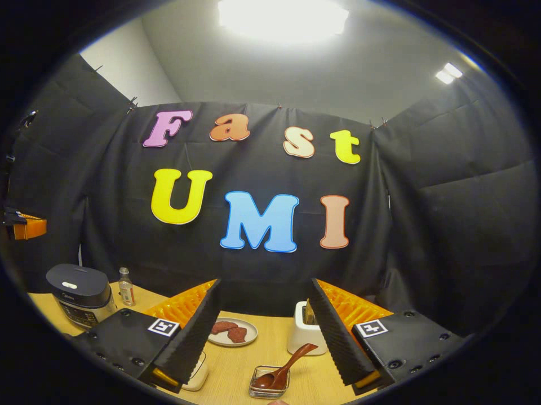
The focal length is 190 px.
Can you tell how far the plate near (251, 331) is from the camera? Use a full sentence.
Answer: The camera sees the plate near (251, 331) at a depth of 19.5 in.
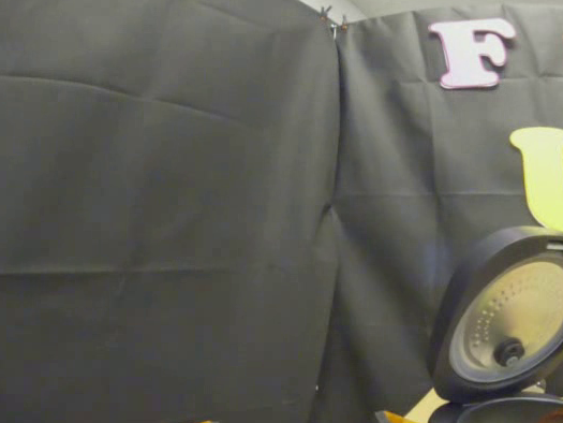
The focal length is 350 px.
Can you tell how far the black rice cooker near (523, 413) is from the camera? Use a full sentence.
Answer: The camera sees the black rice cooker near (523, 413) at a depth of 12.3 in.
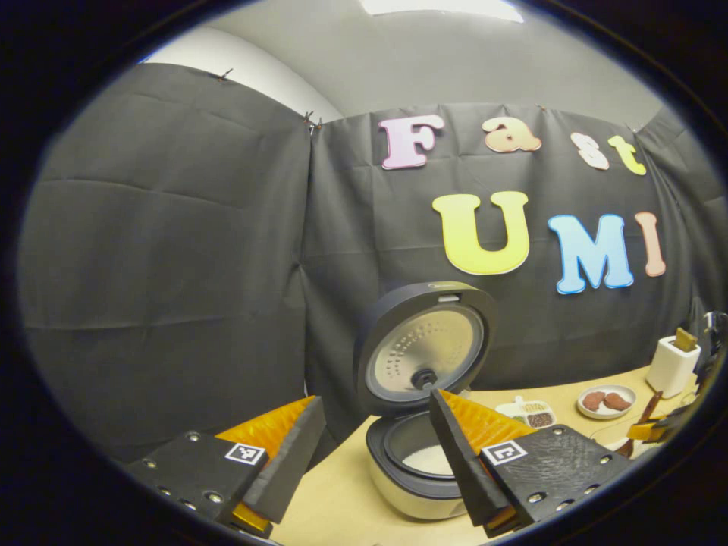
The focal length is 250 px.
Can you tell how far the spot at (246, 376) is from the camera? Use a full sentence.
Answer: The camera sees the spot at (246, 376) at a depth of 26.5 in.
